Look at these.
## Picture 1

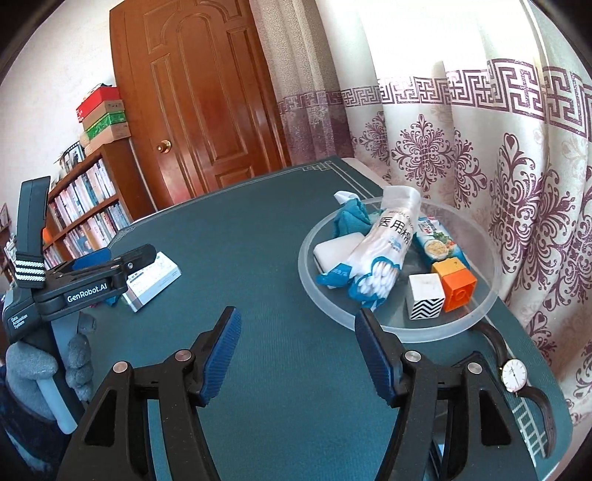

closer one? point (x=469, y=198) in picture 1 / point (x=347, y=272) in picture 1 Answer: point (x=347, y=272) in picture 1
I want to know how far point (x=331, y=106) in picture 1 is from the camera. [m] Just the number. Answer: 0.585
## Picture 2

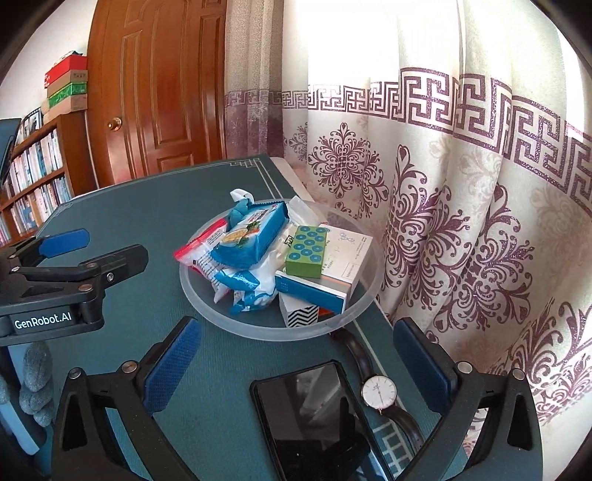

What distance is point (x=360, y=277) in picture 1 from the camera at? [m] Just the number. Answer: 0.179
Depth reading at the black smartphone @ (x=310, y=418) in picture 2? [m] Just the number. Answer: 0.134
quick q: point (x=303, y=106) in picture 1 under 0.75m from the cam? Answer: yes
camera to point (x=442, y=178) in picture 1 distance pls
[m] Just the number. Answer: 0.355
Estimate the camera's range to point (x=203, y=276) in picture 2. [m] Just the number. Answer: 0.231
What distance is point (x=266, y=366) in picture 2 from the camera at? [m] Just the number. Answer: 0.175
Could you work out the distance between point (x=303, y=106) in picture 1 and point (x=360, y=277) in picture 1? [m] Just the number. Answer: 0.605
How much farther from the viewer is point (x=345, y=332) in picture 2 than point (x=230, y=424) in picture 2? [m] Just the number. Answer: 0.058
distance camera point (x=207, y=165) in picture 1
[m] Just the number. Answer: 1.025
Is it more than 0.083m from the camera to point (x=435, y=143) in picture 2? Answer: yes
